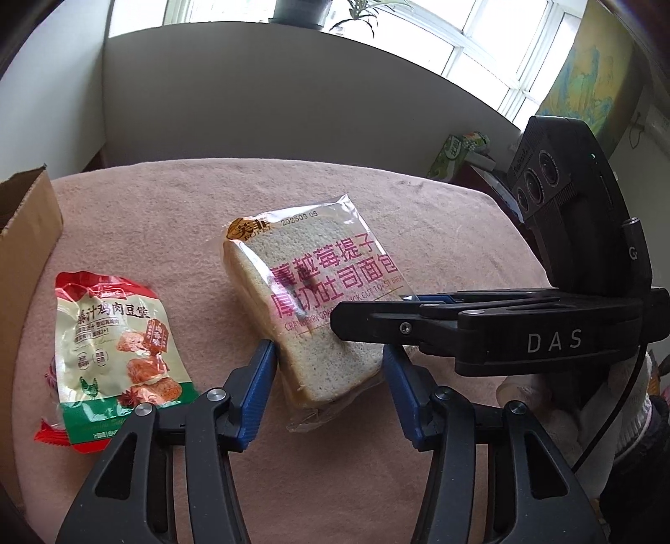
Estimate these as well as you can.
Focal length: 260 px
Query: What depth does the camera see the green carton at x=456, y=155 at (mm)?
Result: 753 mm
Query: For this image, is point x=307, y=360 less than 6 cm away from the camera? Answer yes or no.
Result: no
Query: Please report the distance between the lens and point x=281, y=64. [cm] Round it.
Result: 47 cm
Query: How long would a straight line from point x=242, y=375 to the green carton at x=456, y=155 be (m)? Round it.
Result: 0.94 m
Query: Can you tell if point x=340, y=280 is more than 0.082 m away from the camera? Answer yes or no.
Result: yes
